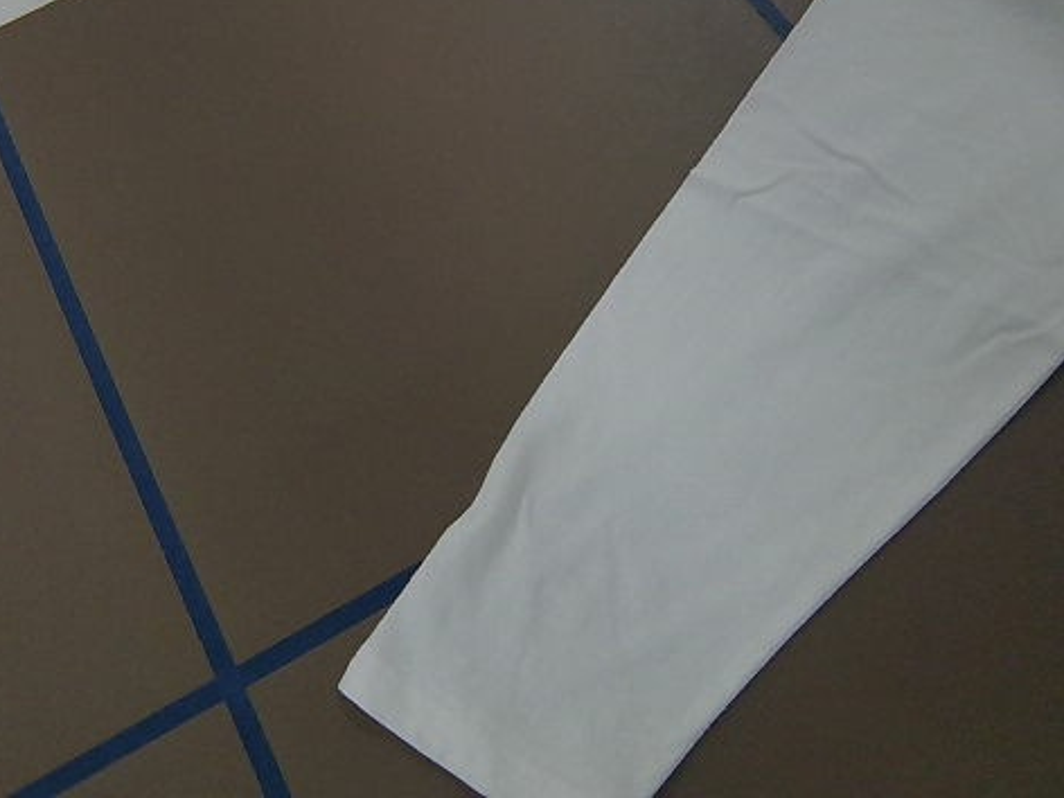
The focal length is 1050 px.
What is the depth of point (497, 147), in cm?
55.2
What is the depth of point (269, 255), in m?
0.541
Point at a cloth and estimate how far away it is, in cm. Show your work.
Position in the image: (905, 228)
Edge pixels: (690, 176), (1024, 398)
Apparent size = sqrt((1024 - 690)^2 + (398 - 176)^2) = 401 px
Real size: about 18.1 cm
Depth = focal length * real size / apparent size = 1050 * 18.1 / 401 = 47.4 cm
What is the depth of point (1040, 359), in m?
0.475
